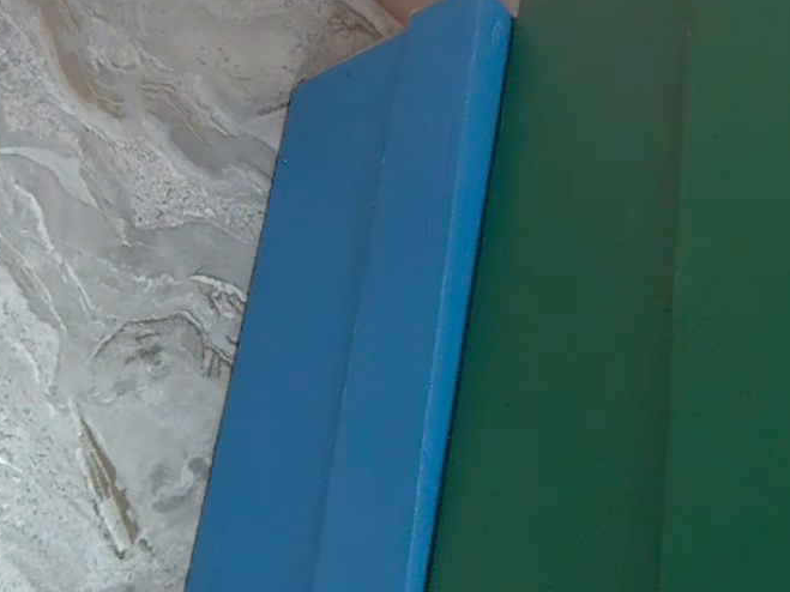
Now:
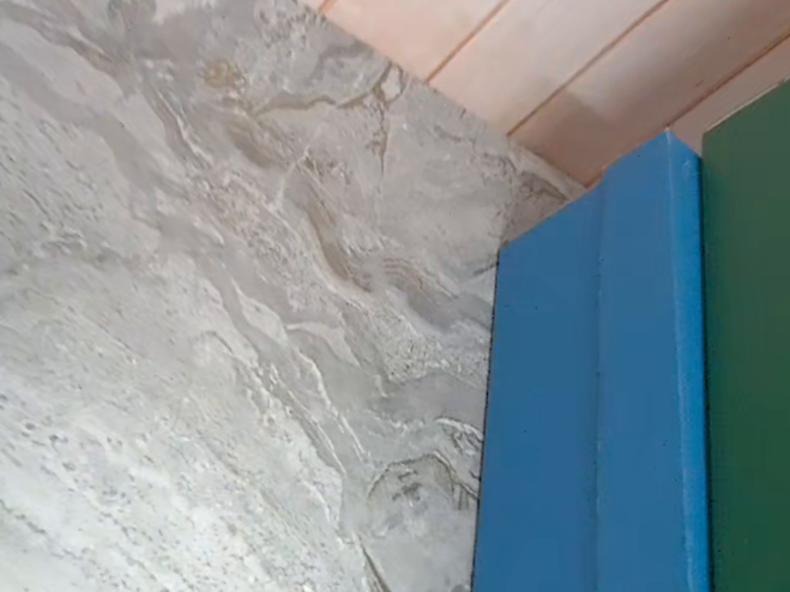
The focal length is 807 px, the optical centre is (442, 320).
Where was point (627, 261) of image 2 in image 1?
[416, 128]
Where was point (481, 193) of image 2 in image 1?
[280, 18]
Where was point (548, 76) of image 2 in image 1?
out of view
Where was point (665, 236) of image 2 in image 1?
[458, 106]
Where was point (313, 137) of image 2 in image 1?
out of view
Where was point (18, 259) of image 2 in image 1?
out of view
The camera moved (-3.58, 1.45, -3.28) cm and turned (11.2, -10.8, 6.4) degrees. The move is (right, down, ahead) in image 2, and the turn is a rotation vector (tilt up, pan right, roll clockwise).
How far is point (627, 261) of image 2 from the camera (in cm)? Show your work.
In image 1: (416, 128)
Lens distortion: small, but non-square pixels can throw off triangulation
Depth ≈ 35.9 cm
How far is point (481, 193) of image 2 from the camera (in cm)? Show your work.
In image 1: (280, 18)
Lens distortion: small, but non-square pixels can throw off triangulation
Depth ≈ 46.0 cm
